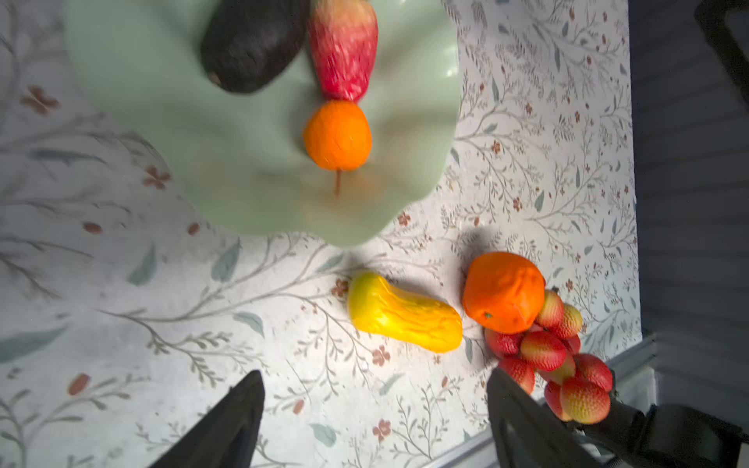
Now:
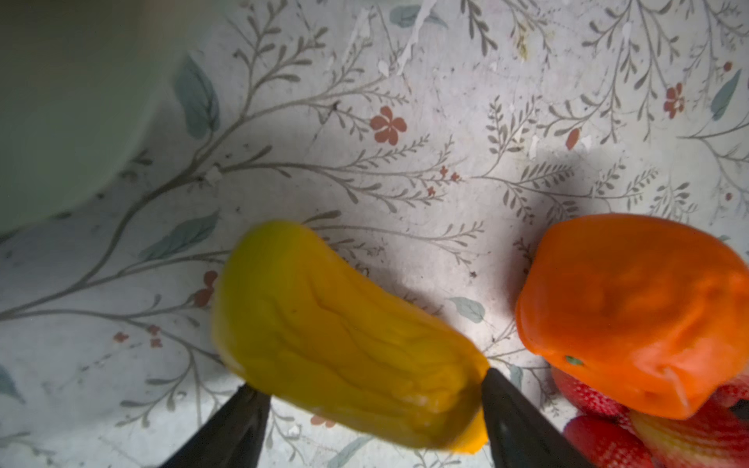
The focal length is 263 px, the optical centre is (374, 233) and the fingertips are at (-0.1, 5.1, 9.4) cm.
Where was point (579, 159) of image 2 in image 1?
[481, 230]
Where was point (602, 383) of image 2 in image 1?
[500, 324]
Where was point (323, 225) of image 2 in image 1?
[380, 259]
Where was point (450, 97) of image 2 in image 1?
[426, 206]
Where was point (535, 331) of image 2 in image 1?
[472, 304]
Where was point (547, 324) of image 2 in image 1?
[475, 299]
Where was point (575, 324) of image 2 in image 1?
[484, 295]
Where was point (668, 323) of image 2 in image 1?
[511, 287]
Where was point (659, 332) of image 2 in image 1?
[508, 290]
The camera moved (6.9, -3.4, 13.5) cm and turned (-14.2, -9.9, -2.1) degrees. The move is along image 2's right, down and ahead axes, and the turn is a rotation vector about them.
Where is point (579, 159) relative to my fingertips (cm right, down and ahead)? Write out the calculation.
In image 1: (481, 230)
Lens distortion: small
With the camera's turn undone = (481, 230) rotated by (14.2, 9.9, 2.1) degrees = (545, 165)
Disparity in x = 545 - 579 = -34 px
Pixels from centre = 545 - 374 = 171 px
Depth = (focal length * move right - pixels from centre * move ahead) / disparity = (263 * 6.9 - 171 * 13.5) / (-34) = (1814.7 - 2308.5) / (-34) = -493.8 / (-34) = 14.5 cm
Right of the camera ≈ 11.2 cm
Down from the camera ≈ -3.8 cm
Offset = (right, down, depth) - fingertips = (11.2, -3.8, 14.5) - (-0.1, 5.1, 9.4) = (11.3, -8.9, 5.1) cm
Between the fingers? no
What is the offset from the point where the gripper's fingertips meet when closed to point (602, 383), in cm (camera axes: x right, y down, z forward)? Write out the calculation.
In image 1: (500, 324)
Lens distortion: small
With the camera's turn undone = (500, 324) rotated by (14.2, 9.9, 2.1) degrees = (549, 266)
Disparity in y = 266 - 383 = -117 px
Pixels from centre = 266 - 233 = 33 px
Depth = (focal length * move down - pixels from centre * move ahead) / disparity = (263 * (-3.4) - 33 * 13.5) / (-117) = (-894.2 - 445.5) / (-117) = -1339.7 / (-117) = 11.5 cm
Right of the camera ≈ 10.0 cm
Down from the camera ≈ 6.1 cm
Offset = (right, down, depth) - fingertips = (10.0, 6.1, 11.5) - (-0.1, 5.1, 9.4) = (10.1, 1.0, 2.1) cm
Between the fingers? no
